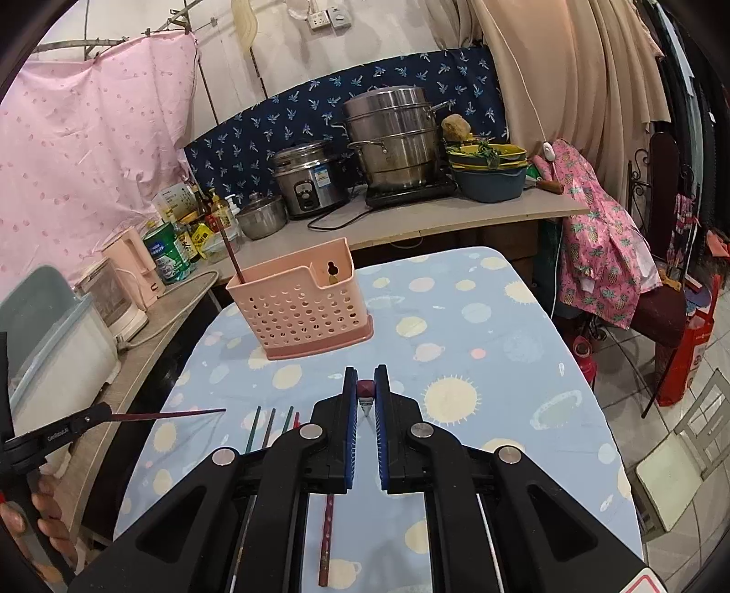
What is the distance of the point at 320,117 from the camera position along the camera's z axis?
0.956 m

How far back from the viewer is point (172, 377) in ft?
2.008

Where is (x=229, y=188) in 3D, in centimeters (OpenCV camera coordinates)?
(-66.8, -57.4, 117.1)

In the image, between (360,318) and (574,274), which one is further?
(574,274)

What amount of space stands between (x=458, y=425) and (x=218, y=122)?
1.511 meters

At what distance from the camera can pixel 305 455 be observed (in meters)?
0.067

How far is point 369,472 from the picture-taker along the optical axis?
0.260m

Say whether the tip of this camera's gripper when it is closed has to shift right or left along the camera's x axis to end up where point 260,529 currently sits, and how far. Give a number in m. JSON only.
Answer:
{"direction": "left", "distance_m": 0.022}

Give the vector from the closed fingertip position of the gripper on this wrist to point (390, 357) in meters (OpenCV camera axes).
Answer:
(0.032, 0.034, 0.257)

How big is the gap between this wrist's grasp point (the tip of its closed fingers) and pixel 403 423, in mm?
49

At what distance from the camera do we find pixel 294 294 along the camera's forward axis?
0.378 m

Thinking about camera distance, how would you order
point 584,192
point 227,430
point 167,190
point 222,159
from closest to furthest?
1. point 227,430
2. point 584,192
3. point 167,190
4. point 222,159

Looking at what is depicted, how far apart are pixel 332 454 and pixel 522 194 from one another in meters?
0.889

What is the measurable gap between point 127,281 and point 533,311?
96.8cm

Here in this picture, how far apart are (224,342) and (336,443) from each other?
543 millimetres

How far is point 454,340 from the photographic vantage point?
37.8 centimetres

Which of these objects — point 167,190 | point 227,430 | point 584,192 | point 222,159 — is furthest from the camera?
point 222,159

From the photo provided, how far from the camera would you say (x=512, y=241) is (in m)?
0.750

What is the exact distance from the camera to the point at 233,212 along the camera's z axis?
1.112m

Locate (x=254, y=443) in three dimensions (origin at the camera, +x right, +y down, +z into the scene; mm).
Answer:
(-148, 180, 320)

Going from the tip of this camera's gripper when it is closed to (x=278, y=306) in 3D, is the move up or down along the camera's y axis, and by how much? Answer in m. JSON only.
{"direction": "up", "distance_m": 0.036}

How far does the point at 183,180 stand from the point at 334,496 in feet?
4.775

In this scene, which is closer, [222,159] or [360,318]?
[360,318]

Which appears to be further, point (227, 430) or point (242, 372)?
point (242, 372)

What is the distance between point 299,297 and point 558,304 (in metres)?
0.857

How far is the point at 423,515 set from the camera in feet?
0.677

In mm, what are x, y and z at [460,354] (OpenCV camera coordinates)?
(123, 63, 354)
